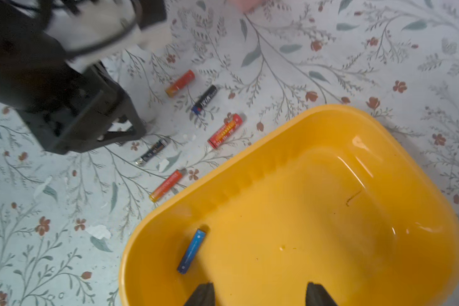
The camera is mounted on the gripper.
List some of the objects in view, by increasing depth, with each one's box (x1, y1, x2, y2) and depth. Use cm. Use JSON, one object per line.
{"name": "blue crayon", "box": [177, 229, 206, 274], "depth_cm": 21.8}
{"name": "red crayon", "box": [208, 114, 243, 149], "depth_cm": 25.2}

